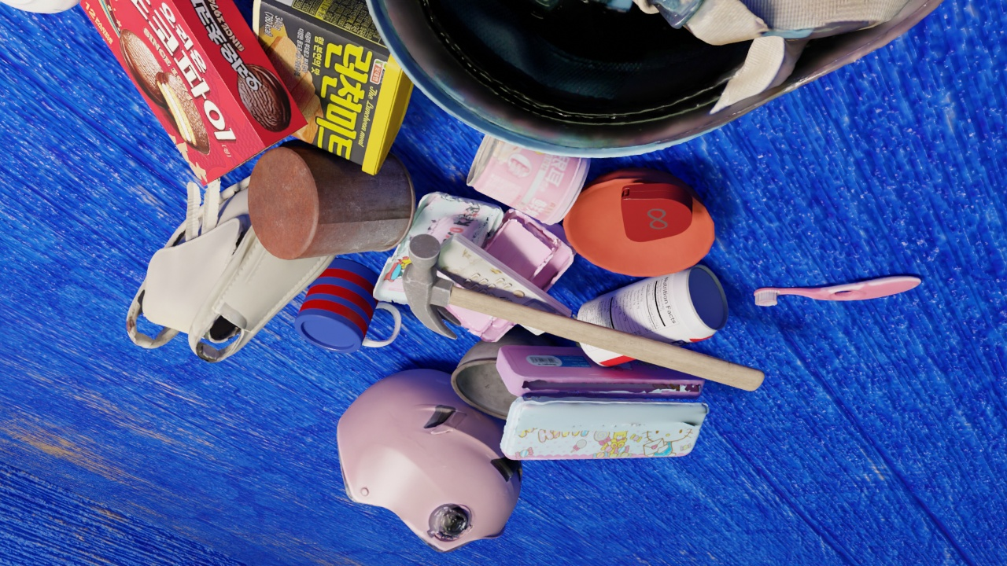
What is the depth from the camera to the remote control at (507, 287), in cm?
65.6
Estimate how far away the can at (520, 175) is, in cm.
55.7
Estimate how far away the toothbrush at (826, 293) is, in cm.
63.7
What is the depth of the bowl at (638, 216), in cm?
59.8
